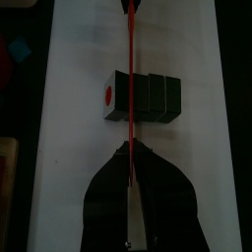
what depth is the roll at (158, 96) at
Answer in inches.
6.9
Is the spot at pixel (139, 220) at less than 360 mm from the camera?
Yep
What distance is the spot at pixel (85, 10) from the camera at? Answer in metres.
0.218
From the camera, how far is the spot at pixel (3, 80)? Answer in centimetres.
18.6
